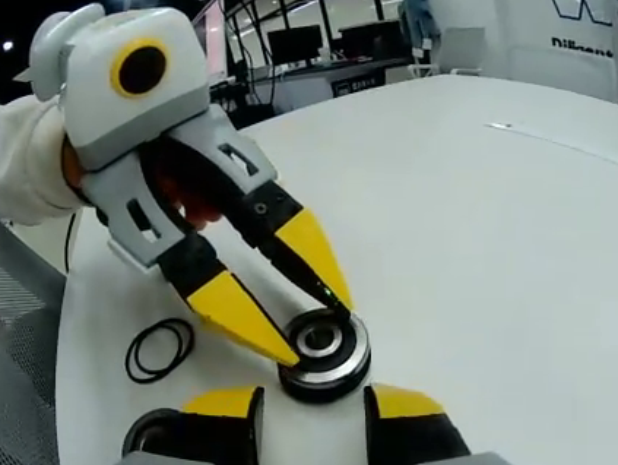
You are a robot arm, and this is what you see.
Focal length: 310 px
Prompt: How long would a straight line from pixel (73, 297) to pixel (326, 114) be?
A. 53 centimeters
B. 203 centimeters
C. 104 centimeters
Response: A

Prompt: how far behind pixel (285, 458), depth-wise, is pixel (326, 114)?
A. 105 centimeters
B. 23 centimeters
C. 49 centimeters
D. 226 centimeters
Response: C

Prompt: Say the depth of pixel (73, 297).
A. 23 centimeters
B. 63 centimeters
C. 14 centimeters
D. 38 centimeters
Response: A

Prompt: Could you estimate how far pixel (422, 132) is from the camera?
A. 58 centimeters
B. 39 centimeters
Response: B

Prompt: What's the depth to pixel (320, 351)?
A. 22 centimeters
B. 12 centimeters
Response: B

